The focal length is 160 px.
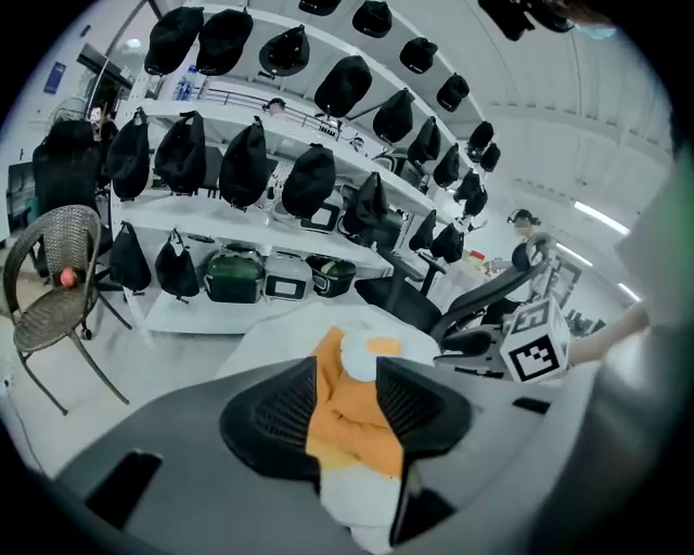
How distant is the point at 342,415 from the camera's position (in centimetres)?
39.6

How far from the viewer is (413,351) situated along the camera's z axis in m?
0.604

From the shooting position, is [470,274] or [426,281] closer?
[426,281]

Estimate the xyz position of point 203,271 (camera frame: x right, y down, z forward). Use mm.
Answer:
(-767, -30, 714)

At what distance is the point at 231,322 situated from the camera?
687mm

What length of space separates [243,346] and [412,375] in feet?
2.226

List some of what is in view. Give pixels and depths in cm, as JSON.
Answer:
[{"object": "orange pillow", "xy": [343, 417], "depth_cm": 39.0}]

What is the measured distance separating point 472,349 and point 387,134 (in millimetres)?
772

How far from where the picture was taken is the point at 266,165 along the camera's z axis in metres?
0.403

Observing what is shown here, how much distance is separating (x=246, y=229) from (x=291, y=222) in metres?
0.243

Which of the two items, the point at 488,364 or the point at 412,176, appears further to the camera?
the point at 412,176

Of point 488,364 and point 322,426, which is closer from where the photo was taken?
point 488,364

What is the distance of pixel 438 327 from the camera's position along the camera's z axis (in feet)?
2.049

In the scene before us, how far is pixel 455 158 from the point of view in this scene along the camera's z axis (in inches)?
27.59

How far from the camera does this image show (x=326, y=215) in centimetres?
82.5

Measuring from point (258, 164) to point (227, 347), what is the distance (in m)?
0.862

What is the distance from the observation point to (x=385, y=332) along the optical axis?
668 mm

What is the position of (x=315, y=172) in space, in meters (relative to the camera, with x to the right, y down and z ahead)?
(-0.097, -0.319, 0.448)
